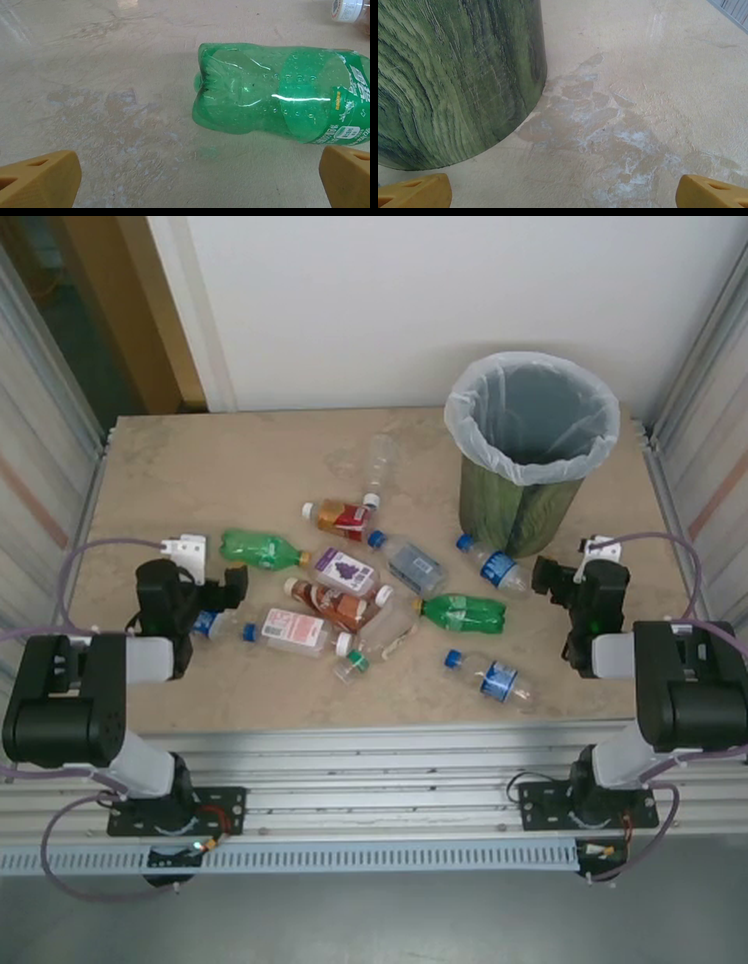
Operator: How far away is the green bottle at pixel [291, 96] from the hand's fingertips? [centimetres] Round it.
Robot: 7 cm.
